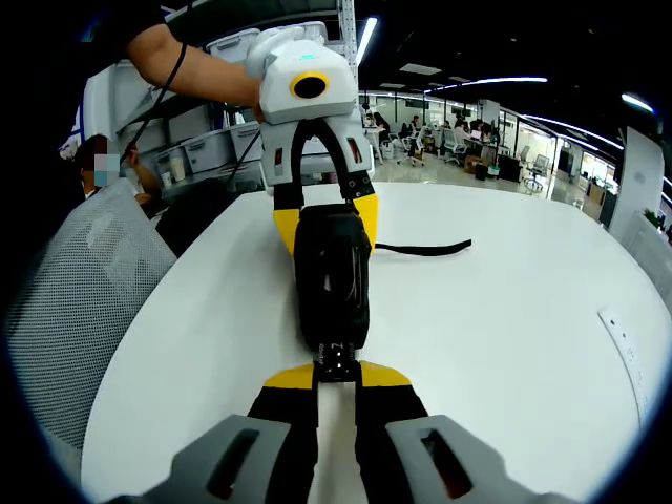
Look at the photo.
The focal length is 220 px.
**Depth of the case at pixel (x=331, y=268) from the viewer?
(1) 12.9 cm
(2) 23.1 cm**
1

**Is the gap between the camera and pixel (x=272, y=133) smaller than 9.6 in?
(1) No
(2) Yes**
2

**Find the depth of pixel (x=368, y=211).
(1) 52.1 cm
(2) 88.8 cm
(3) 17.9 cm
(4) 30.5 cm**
3

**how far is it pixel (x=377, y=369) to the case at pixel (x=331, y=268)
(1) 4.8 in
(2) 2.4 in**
2

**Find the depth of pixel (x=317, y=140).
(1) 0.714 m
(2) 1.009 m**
2

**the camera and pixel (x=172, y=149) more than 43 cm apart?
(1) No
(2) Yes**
2

